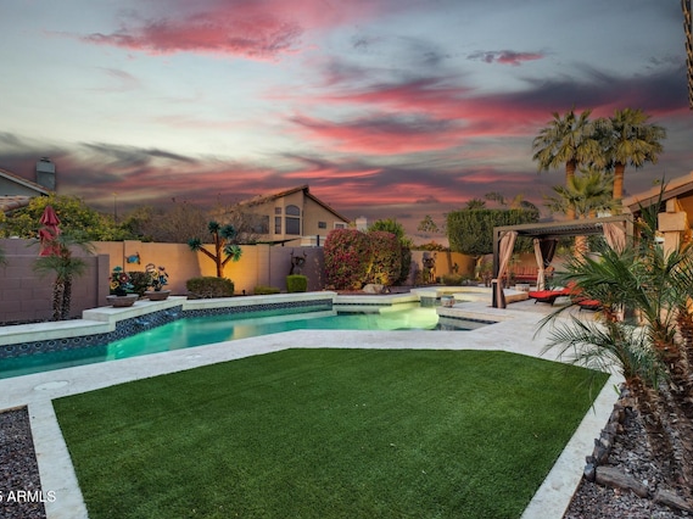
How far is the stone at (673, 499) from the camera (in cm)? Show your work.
Edge pixels: (654, 495), (692, 510)
Real size ~ 26.3 cm
Size in pixels = sqrt((692 - 654)**2 + (510 - 495)**2) = 41 px
Focal length ~ 400 px
Distance from the camera = focal length * real size / size in pixels = 400 * 26.3 / 41 = 256.6 cm
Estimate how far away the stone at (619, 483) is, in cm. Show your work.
Edge pixels: (595, 472), (648, 489)
Real size ~ 38.6 cm
Size in pixels = sqrt((648 - 595)**2 + (489 - 472)**2) = 56 px
Distance from the camera = focal length * real size / size in pixels = 400 * 38.6 / 56 = 275.7 cm
